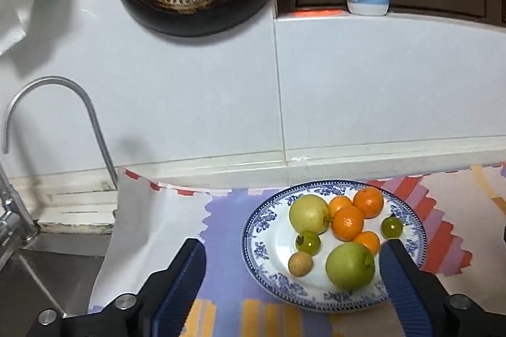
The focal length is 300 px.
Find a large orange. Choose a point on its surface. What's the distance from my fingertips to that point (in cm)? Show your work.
Where the fingertips would meet: at (291, 243), depth ≈ 13.1 cm
Large orange: at (348, 222), depth ≈ 32.4 cm
Ahead = object depth - fingertip depth = 32.4 - 13.1 = 19.3 cm
Right of the fingertips ≈ 6.3 cm
Down from the fingertips ≈ 2.9 cm
Straight-line distance = √(ahead² + right² + down²) = √(19.3² + 6.3² + 2.9²) = 20.5 cm
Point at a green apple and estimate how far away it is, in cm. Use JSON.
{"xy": [350, 264], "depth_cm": 26.0}
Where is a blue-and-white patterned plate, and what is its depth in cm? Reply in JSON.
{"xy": [267, 235], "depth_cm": 35.2}
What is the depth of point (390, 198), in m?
0.39
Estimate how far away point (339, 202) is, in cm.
36.4
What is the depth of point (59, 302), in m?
0.28
